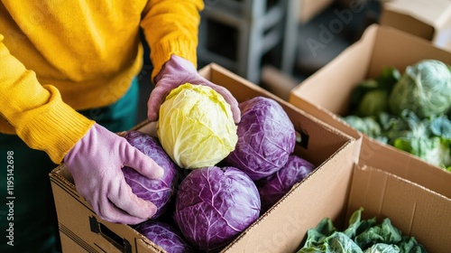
**Judging by the image, how wide do you think the green cabbage at (196, 126) is?
[1] 0.5 feet
[2] 0.9 feet
[3] 0.3 feet
[4] 0.1 feet**
[1]

**Before I go further, how long is the purple cabbage at (146, 183)?
[1] 0.9 feet
[2] 0.5 feet**
[2]

**The pink glove at (109, 176) from the green cabbage at (196, 126), distance?
[1] 4.3 feet
[2] 0.5 feet
[3] 2.2 feet
[4] 1.1 feet**
[2]

